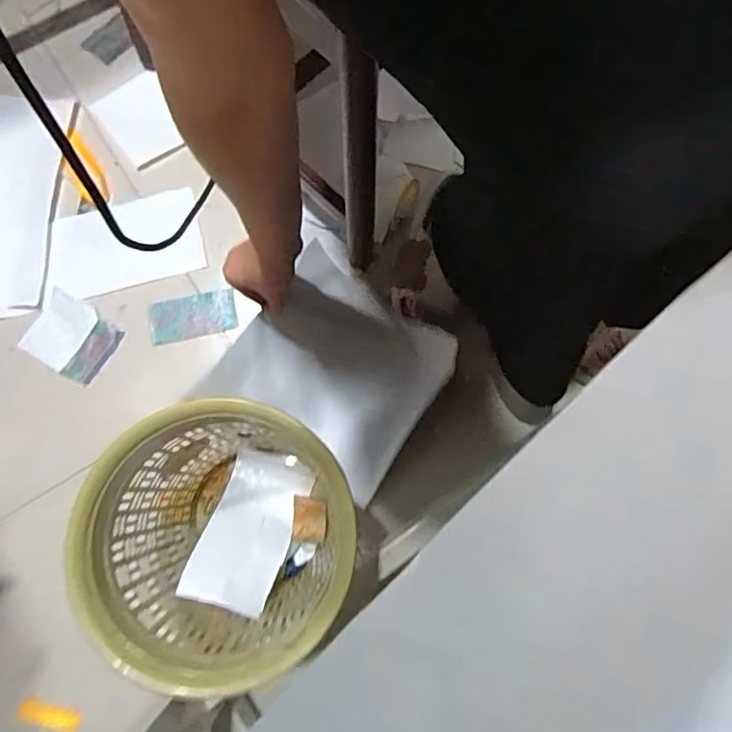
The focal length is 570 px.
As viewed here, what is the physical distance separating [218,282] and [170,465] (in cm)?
30.2

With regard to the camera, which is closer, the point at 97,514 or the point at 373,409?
the point at 97,514

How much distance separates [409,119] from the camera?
2.902ft

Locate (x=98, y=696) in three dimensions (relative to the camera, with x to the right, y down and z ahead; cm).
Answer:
(-35.1, 43.5, 80.1)

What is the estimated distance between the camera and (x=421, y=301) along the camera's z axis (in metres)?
0.793

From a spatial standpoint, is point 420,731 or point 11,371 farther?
point 11,371

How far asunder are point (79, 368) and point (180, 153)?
14.06 inches

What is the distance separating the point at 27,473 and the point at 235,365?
0.342 m

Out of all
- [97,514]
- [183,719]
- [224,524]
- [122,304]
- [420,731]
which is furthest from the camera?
[122,304]

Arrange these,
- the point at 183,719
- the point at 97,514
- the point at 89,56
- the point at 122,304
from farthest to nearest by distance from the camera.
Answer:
1. the point at 89,56
2. the point at 122,304
3. the point at 183,719
4. the point at 97,514

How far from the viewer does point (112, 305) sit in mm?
841

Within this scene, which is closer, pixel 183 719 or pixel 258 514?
pixel 183 719

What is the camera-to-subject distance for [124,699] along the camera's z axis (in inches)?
31.85

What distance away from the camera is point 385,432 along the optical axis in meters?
0.790

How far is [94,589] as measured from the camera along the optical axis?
538 mm

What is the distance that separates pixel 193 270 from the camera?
85.7 centimetres

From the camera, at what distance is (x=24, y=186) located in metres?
0.899

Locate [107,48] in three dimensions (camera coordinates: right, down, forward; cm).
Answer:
(-42.6, -52.5, 93.9)

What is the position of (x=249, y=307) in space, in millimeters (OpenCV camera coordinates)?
(-170, -88, 854)

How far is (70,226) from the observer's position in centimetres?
87.2

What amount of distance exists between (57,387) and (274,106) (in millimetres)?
611

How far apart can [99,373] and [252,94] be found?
582mm

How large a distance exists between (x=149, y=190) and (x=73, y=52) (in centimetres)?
28.5
